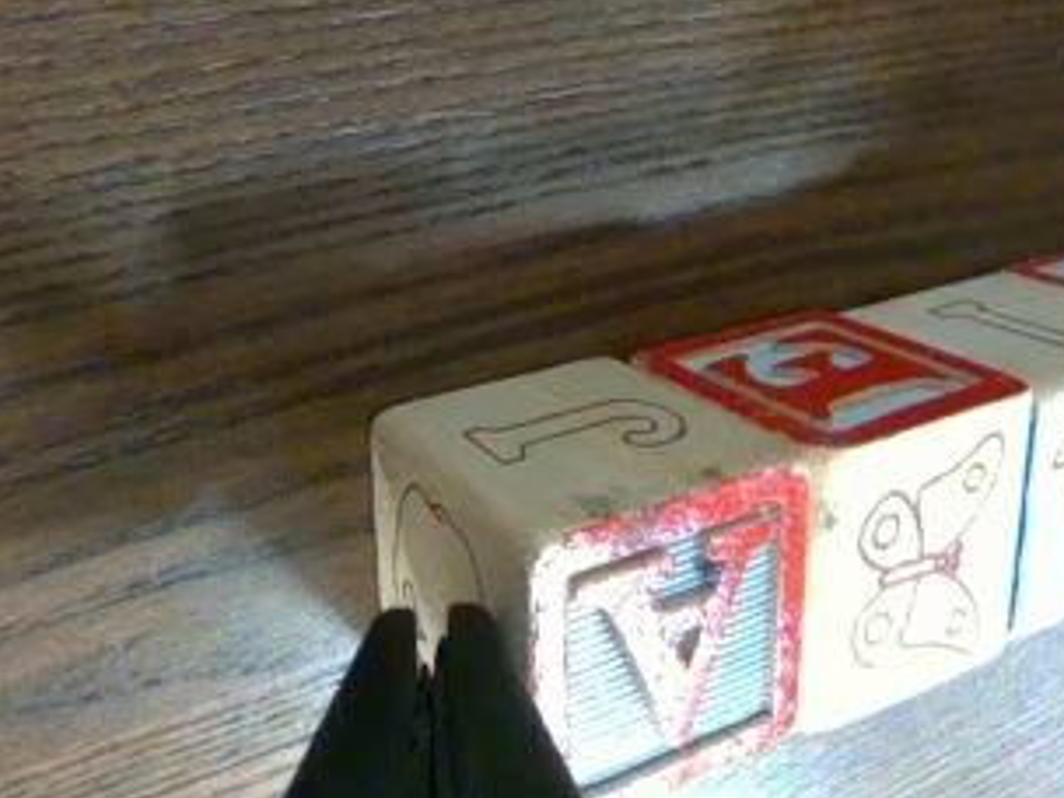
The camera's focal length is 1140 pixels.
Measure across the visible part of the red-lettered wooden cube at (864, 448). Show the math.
True size ≈ 4.0 cm
Edge pixels: (805, 317), (964, 668)
Size in pixels = √((964 - 805)² + (668 - 317)²) = 385 px
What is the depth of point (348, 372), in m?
0.111
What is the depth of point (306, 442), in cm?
11.1
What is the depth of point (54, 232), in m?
0.095
